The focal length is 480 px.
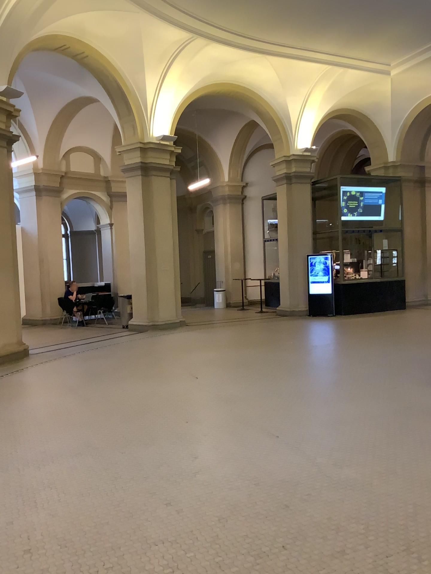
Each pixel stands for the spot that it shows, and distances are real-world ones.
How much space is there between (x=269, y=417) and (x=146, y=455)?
144cm

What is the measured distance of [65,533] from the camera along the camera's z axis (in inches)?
114

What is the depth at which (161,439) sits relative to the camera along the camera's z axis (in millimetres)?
4367

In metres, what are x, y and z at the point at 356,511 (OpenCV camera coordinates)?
(0.90, 1.46, 3.02)

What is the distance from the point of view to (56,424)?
4.88 m

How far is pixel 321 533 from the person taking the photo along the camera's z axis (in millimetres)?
2803

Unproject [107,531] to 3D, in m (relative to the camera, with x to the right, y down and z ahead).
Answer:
(-0.65, 1.53, 2.92)

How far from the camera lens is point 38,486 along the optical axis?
352 cm

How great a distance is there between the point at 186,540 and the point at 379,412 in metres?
2.78

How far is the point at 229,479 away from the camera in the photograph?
3.53 m

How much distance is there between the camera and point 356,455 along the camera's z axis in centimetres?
388

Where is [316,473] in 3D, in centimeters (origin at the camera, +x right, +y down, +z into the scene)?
(77, 145, 359)

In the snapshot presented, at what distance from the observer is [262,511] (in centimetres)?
308

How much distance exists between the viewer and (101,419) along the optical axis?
4.98 m
